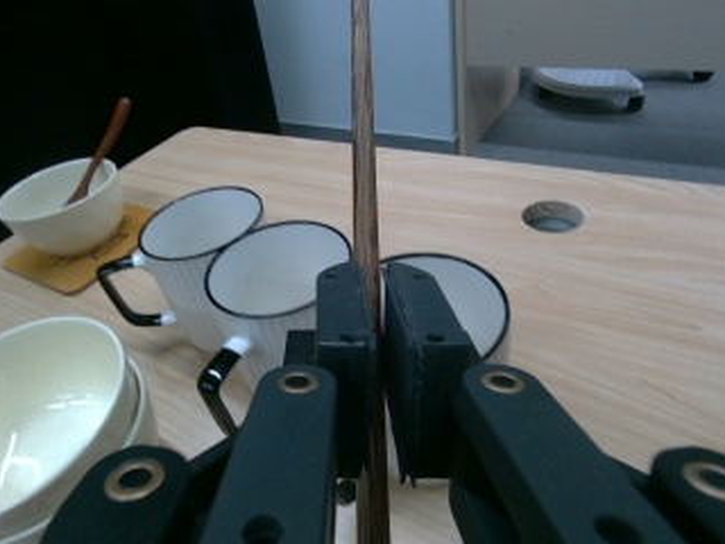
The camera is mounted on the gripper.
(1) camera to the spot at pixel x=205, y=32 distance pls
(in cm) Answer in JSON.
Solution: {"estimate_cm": 150.2}
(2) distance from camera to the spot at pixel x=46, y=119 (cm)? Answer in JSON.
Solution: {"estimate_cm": 130.0}
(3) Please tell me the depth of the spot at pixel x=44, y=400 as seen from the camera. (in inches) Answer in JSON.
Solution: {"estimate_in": 11.4}
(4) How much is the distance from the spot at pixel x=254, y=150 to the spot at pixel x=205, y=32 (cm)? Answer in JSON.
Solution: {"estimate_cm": 110.1}
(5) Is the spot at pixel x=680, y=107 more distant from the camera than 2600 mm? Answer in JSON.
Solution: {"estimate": false}
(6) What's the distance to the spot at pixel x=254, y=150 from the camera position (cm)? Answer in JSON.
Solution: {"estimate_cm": 64.0}
